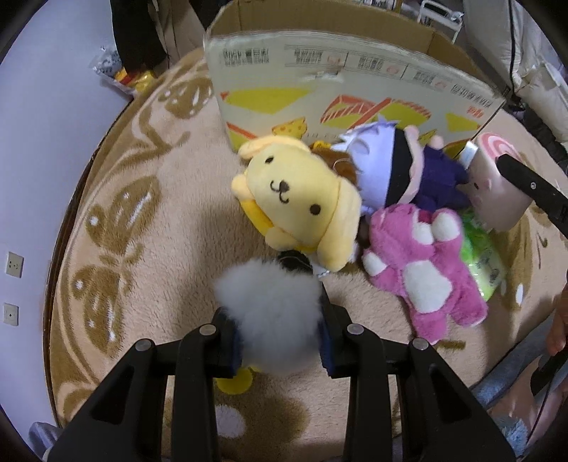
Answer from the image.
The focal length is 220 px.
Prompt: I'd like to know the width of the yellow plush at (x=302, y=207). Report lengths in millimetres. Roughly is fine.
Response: 62 mm

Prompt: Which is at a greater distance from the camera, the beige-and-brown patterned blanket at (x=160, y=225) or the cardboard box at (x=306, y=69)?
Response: the beige-and-brown patterned blanket

